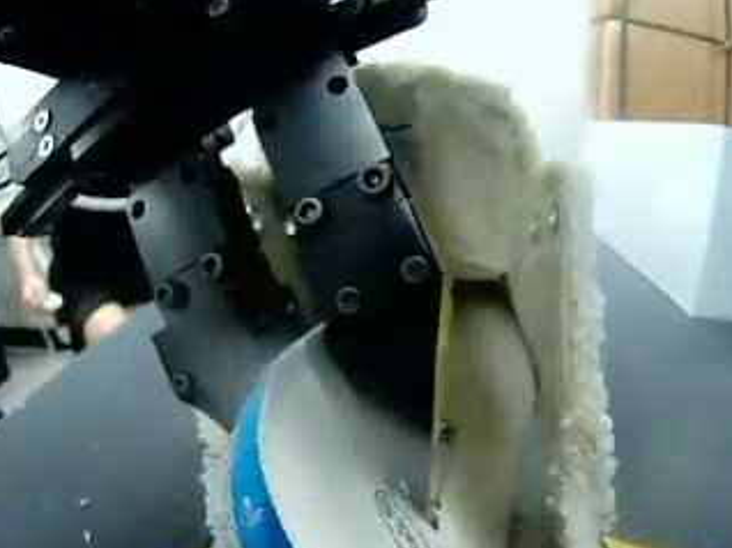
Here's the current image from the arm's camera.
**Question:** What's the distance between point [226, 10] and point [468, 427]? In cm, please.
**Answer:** ~9cm

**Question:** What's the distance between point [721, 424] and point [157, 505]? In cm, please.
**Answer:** ~23cm

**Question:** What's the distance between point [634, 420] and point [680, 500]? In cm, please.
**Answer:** ~5cm

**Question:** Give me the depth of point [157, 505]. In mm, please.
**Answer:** ~137mm

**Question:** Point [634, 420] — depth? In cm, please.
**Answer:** ~18cm

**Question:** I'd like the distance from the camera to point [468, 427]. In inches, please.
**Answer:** ~3in

